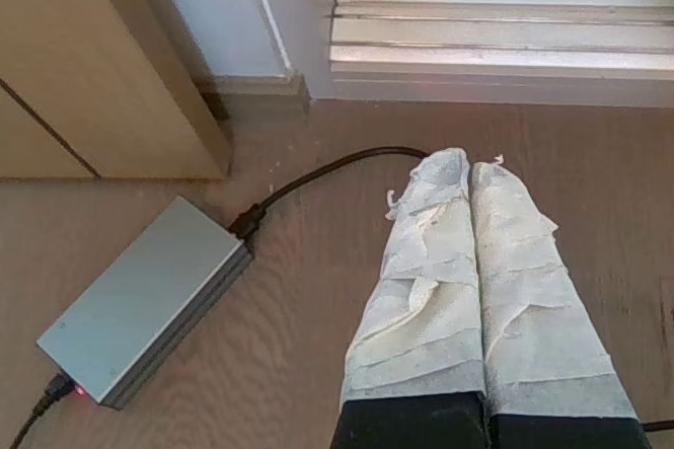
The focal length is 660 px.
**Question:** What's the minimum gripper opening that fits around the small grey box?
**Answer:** 10.9 centimeters

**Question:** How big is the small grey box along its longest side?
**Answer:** 20.6 centimeters

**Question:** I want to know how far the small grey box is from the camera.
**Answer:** 67.9 centimeters

